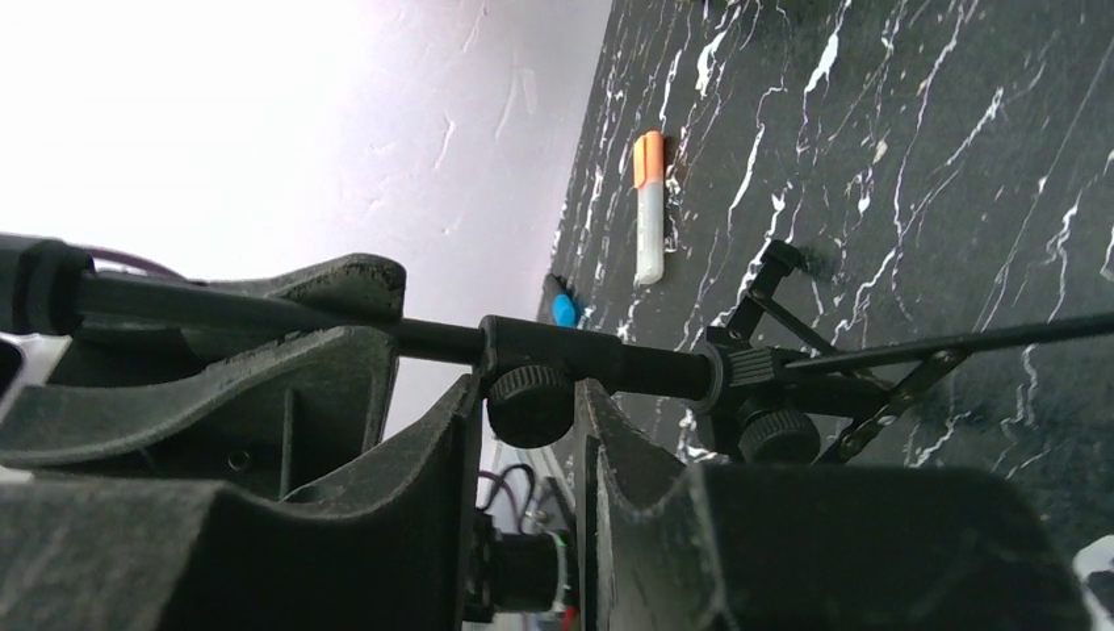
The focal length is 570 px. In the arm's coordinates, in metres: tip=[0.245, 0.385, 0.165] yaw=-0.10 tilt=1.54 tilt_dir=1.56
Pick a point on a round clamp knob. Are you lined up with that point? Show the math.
Round clamp knob: pixel (531, 391)
Where the gripper would land if lowered vertically: (528, 388)
Error right in the picture ≈ 0.013 m
Error up in the picture ≈ -0.008 m
Picture right, in the arm's axes = (cos(yaw), sin(yaw)) = (cos(-0.10), sin(-0.10)) = (0.995, -0.100)
Picture up, in the arm's axes = (-sin(yaw), cos(yaw)) = (0.100, 0.995)
Move = error right × picture right + error up × picture up = 0.013 × (0.995, -0.100) + (-0.008) × (0.100, 0.995) = (0.012, -0.009) m
New position = tip + move = (0.245, 0.385) + (0.012, -0.009) = (0.257, 0.376) m
Length of the move = √(0.012² + (-0.009)²) = 0.015 m
Lined up (within 0.02 m)? 0.015 < 0.02, so yes
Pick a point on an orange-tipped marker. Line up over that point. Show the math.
Orange-tipped marker: pixel (652, 143)
Where the gripper would land if lowered vertically: (528, 388)
Error right in the picture ≈ -0.107 m (as if seen from straight overhead; perspective puts the point's pixel right of the landing spot)
Error up in the picture ≈ 0.279 m
Picture right, in the arm's axes = (cos(yaw), sin(yaw)) = (cos(-0.10), sin(-0.10)) = (0.995, -0.100)
Picture up, in the arm's axes = (-sin(yaw), cos(yaw)) = (0.100, 0.995)
Move = error right × picture right + error up × picture up = -0.107 × (0.995, -0.100) + 0.279 × (0.100, 0.995) = (-0.079, 0.288) m
New position = tip + move = (0.245, 0.385) + (-0.079, 0.288) = (0.166, 0.673) m
Length of the move = √((-0.079)² + 0.288²) = 0.299 m
Already lined up (within 0.02 m)? 0.299 ≥ 0.02, so no
